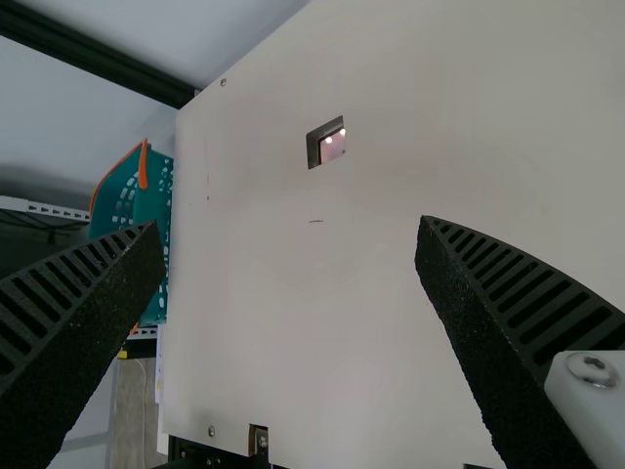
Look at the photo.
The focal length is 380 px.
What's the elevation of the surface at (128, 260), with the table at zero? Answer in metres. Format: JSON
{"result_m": 0.300}

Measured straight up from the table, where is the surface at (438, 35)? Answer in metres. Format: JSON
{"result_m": 0.000}

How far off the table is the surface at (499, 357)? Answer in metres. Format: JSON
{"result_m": 0.259}

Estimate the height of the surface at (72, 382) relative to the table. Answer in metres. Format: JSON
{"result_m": 0.312}

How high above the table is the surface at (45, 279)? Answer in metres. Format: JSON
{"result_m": 0.317}

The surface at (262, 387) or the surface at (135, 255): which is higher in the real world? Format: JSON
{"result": "surface at (135, 255)"}

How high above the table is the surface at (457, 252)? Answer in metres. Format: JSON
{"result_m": 0.244}

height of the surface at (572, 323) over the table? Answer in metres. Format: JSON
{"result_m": 0.256}

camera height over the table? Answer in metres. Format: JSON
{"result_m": 0.337}

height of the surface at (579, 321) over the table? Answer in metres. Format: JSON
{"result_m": 0.255}

